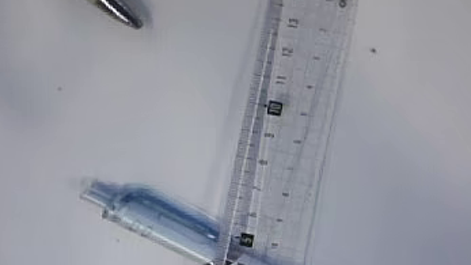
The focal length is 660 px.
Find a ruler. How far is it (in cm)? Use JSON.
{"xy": [308, 21], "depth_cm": 23.2}
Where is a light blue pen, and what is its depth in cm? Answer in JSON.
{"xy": [179, 227], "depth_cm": 25.2}
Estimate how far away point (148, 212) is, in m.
0.252
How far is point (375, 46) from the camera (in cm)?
23.2
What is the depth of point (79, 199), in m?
0.260
